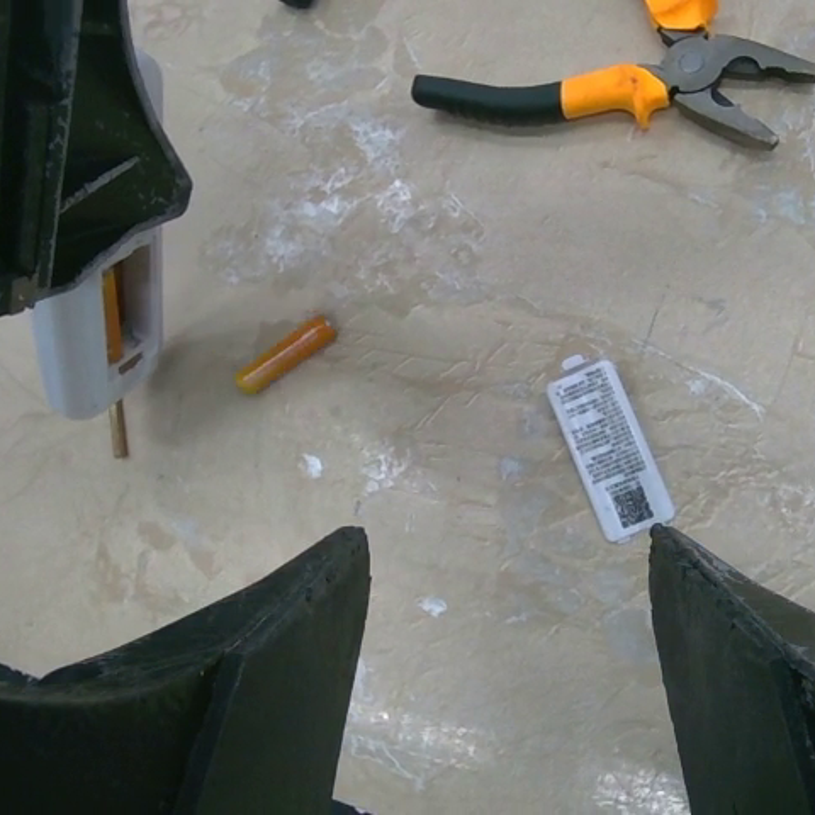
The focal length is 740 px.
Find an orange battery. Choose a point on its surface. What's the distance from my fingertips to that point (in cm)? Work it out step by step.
Where the fingertips would meet: pixel (505, 548), depth ≈ 14.8 cm
Orange battery: pixel (313, 335), depth ≈ 27.9 cm
Ahead = object depth - fingertip depth = 27.9 - 14.8 = 13.1 cm
Right of the fingertips ≈ -7.4 cm
Down from the fingertips ≈ -5.7 cm
Straight-line distance = √(ahead² + right² + down²) = √(13.1² + (-7.4)² + (-5.7)²) = 16.1 cm
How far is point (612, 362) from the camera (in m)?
0.249
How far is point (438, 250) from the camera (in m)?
0.276
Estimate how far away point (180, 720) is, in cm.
6.3
